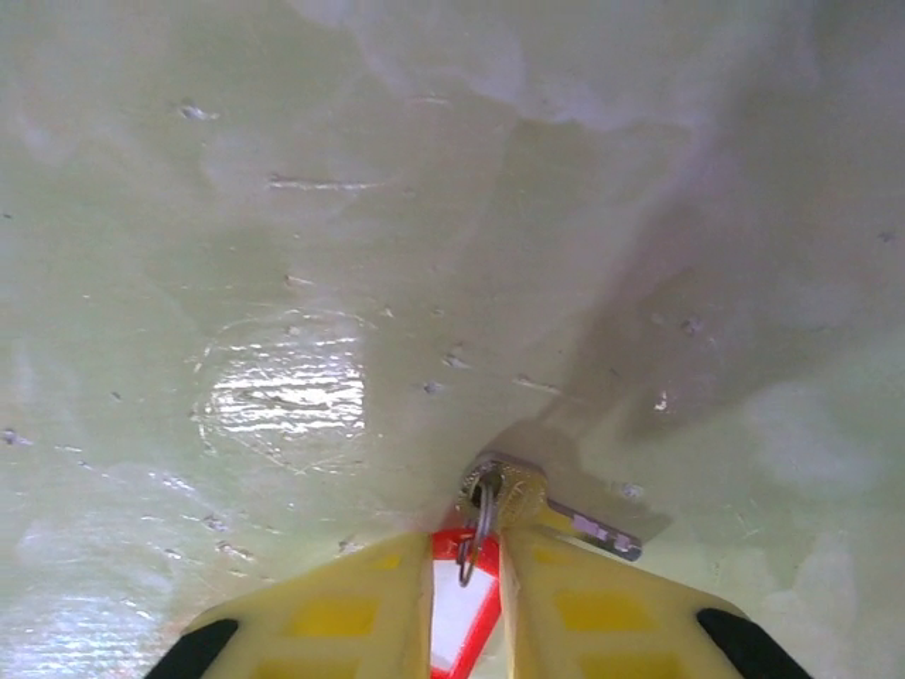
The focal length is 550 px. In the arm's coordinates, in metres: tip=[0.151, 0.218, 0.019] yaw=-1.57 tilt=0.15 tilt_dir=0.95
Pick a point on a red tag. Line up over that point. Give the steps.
Red tag: at (467, 611)
Where the gripper would land: (470, 529)
Offset right in the image ≈ -0.001 m
Offset up in the image ≈ -0.021 m
Image right, in the arm's axes = (cos(yaw), sin(yaw)) = (cos(-1.57), sin(-1.57)) = (0.001, -1.000)
Image up, in the arm's axes = (-sin(yaw), cos(yaw)) = (1.000, 0.001)
Move = offset right × image right + offset up × image up = -0.001 × (0.001, -1.000) + (-0.021) × (1.000, 0.001) = (-0.021, 0.001) m
Goal = tip + move = (0.151, 0.218) + (-0.021, 0.001) = (0.130, 0.219) m
Distance to move = √((-0.021)² + 0.001²) = 0.021 m
Lined up already (within 0.02 m)? 0.021 ≥ 0.02, so no
